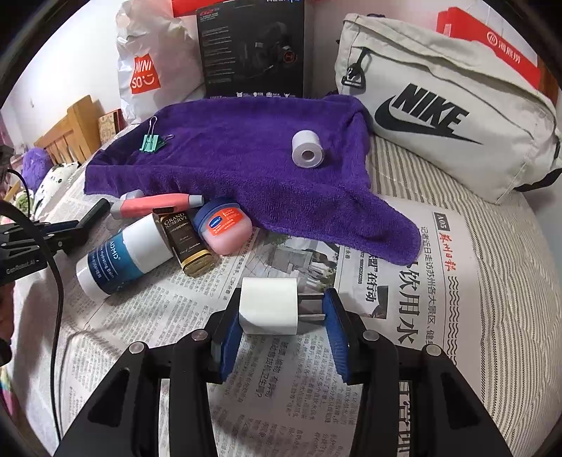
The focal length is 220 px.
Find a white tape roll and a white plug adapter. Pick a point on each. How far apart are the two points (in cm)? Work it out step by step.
White tape roll: pixel (307, 148), depth ≈ 18.4 cm
White plug adapter: pixel (268, 304), depth ≈ 10.1 cm
Gap across the image ≈ 11.7 cm
Depth gap = 18.4 − 10.1 = 8.3 cm
Total distance = √(gap across the image² + depth gap²) = √(11.7² + 8.3²) = 14.3 cm
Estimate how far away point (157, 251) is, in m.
0.125
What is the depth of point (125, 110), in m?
0.349
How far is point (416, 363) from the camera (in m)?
0.060
